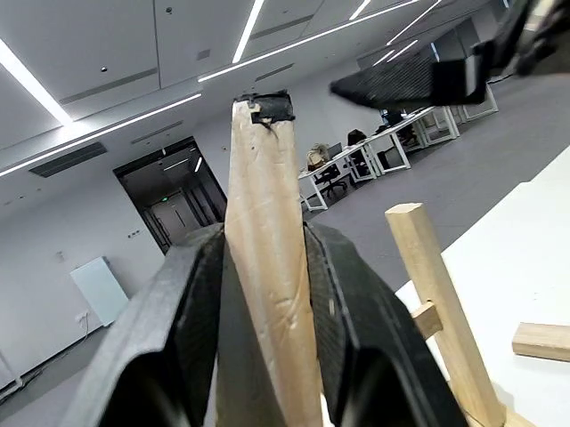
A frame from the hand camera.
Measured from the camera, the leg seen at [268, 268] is 8.5 cm away.
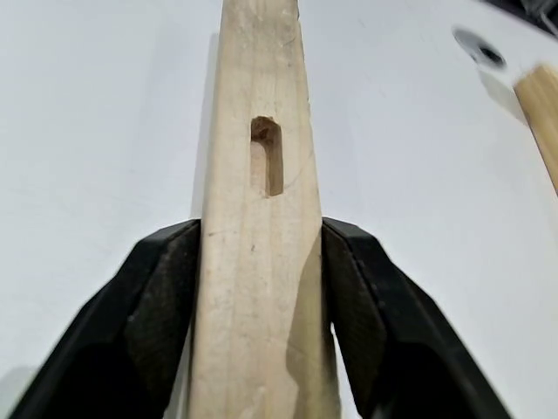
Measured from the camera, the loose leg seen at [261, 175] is 9.9 cm away.
